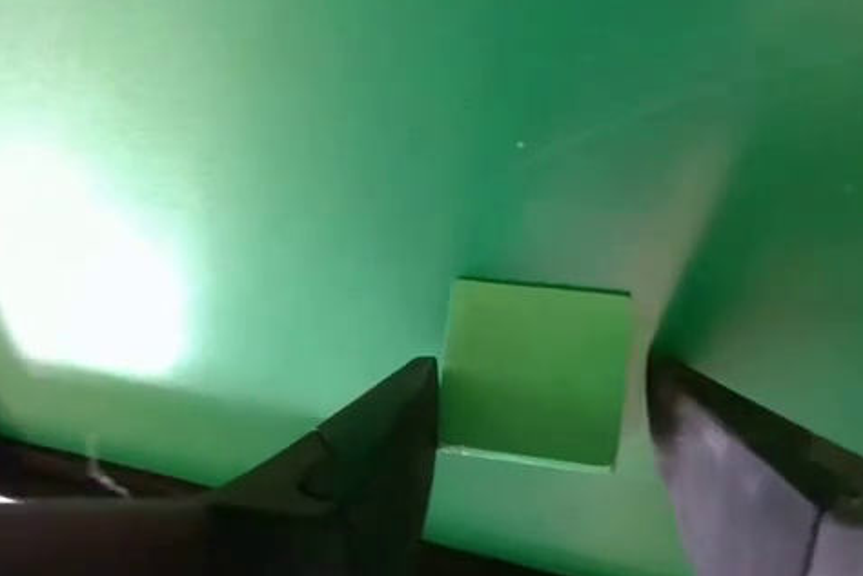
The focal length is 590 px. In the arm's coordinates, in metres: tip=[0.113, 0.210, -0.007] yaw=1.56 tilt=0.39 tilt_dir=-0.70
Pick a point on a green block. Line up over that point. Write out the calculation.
Green block: pixel (534, 370)
Where the gripper would land: (552, 387)
Offset right in the image ≈ -0.002 m
Offset up in the image ≈ 0.013 m
Image right, in the arm's axes = (cos(yaw), sin(yaw)) = (cos(1.56), sin(1.56)) = (0.011, 1.000)
Image up, in the arm's axes = (-sin(yaw), cos(yaw)) = (-1.000, 0.011)
Move = offset right · image right + offset up · image up = -0.002 · (0.011, 1.000) + 0.013 · (-1.000, 0.011) = (-0.013, -0.002) m
New position = tip + move = (0.113, 0.210) + (-0.013, -0.002) = (0.100, 0.208) m
Distance to move = √((-0.013)² + (-0.002)²) = 0.013 m
Lined up to begin with (within 0.02 m)? 0.013 < 0.02, so yes
